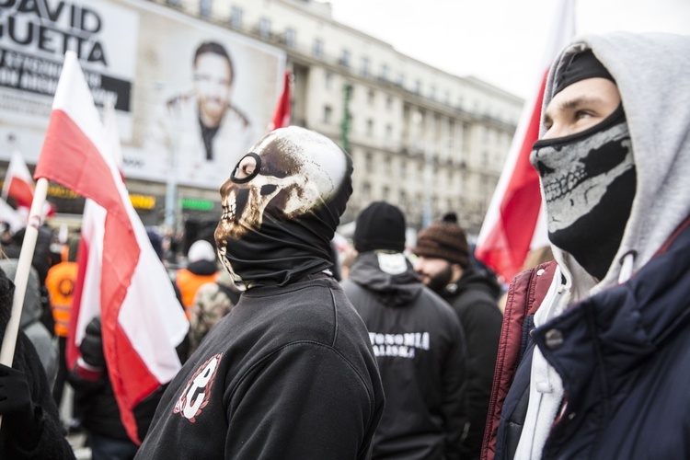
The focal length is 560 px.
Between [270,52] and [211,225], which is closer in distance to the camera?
[211,225]

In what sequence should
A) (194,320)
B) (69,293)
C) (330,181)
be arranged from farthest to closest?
1. (69,293)
2. (194,320)
3. (330,181)

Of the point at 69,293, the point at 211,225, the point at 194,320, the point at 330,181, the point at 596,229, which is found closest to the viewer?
the point at 596,229

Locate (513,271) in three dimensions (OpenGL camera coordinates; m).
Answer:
(1.41, -0.35, -4.63)

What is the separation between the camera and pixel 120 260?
2814mm

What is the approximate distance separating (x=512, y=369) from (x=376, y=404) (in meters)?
0.39

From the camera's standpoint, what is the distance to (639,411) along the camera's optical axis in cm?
99

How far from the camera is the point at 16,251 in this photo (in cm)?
563

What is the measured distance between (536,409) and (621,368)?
11.7 inches

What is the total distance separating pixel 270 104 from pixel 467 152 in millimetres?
33118

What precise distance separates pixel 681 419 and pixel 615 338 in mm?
158

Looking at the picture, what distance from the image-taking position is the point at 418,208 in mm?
53438

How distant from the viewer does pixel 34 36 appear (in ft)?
84.3

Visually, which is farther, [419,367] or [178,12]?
[178,12]

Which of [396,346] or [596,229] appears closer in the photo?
[596,229]

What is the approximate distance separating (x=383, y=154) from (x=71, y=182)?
161 feet

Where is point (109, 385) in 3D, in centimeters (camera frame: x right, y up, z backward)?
(-143, -95, -338)

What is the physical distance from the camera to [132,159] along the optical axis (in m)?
29.0

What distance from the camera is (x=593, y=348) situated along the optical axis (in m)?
1.03

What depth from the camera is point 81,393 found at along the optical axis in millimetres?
3396

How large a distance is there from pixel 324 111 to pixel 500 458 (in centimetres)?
4484

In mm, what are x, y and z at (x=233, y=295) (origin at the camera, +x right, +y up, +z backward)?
(-788, -463, -3922)

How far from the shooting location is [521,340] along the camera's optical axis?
5.00 ft
